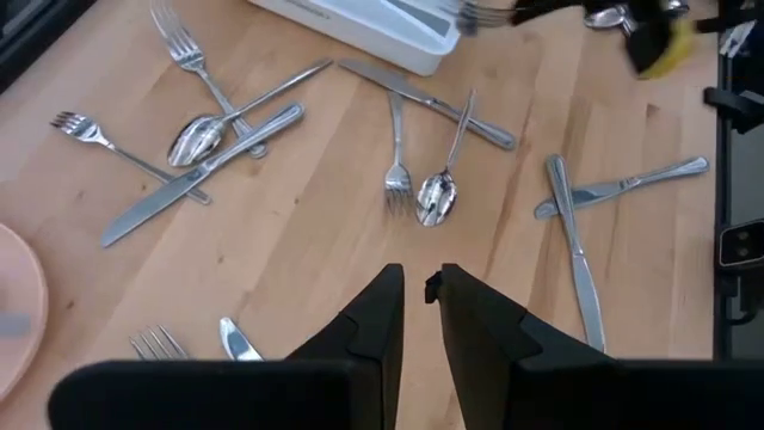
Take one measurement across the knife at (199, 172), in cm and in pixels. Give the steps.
Physical size ≈ 21.5 cm
Edge pixels: (101, 238), (301, 105)
Size in the image = √((301 − 101)² + (238 − 105)²) = 240 px
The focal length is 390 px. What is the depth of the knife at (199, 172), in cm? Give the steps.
Distance from the camera = focal length × physical size ÷ size in the image = 390 × 21.5 ÷ 240 = 34.9 cm
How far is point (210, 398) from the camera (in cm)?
3.5
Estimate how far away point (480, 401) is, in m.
0.073
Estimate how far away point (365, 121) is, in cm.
40.6
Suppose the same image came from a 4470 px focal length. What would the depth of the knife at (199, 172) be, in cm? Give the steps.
Distance from the camera = focal length × physical size ÷ size in the image = 4470 × 21.5 ÷ 240 = 400.4 cm
